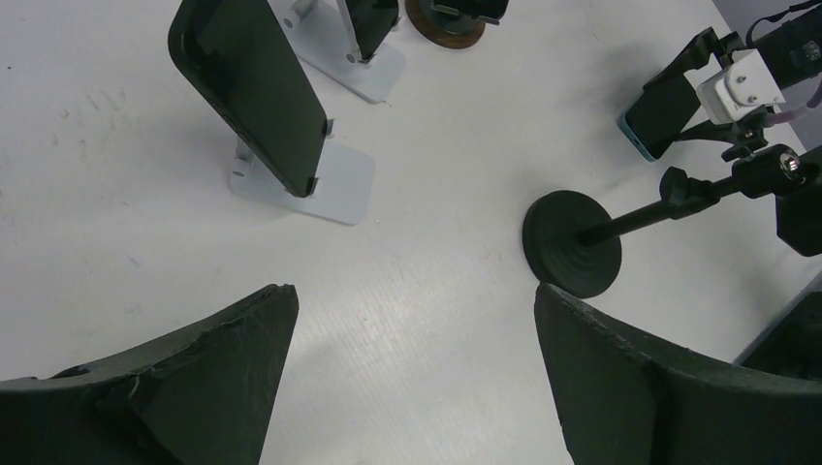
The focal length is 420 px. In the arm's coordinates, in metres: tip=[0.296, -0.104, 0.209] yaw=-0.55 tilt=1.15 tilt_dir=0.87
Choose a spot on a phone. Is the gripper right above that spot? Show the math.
Phone: at (232, 53)
Where the gripper would land: (336, 318)
Error right in the picture ≈ -0.073 m
Error up in the picture ≈ 0.105 m
Picture right, in the arm's axes = (cos(yaw), sin(yaw)) = (cos(-0.55), sin(-0.55)) = (0.853, -0.523)
Picture up, in the arm's axes = (-sin(yaw), cos(yaw)) = (0.523, 0.853)
Move = error right × picture right + error up × picture up = -0.073 × (0.853, -0.523) + 0.105 × (0.523, 0.853) = (-0.007, 0.128) m
New position = tip + move = (0.296, -0.104) + (-0.007, 0.128) = (0.289, 0.024) m
Length of the move = √((-0.007)² + 0.128²) = 0.128 m
Lined up (within 0.02 m)? 0.128 ≥ 0.02, so no
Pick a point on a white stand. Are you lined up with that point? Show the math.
White stand: at (312, 23)
Where the gripper would land: (336, 318)
Error right in the picture ≈ -0.035 m
Error up in the picture ≈ 0.259 m
Picture right, in the arm's axes = (cos(yaw), sin(yaw)) = (cos(-0.55), sin(-0.55)) = (0.853, -0.523)
Picture up, in the arm's axes = (-sin(yaw), cos(yaw)) = (0.523, 0.853)
Move = error right × picture right + error up × picture up = -0.035 × (0.853, -0.523) + 0.259 × (0.523, 0.853) = (0.106, 0.239) m
New position = tip + move = (0.296, -0.104) + (0.106, 0.239) = (0.402, 0.135) m
Length of the move = √(0.106² + 0.239²) = 0.261 m
Lined up (within 0.02 m)? 0.261 ≥ 0.02, so no
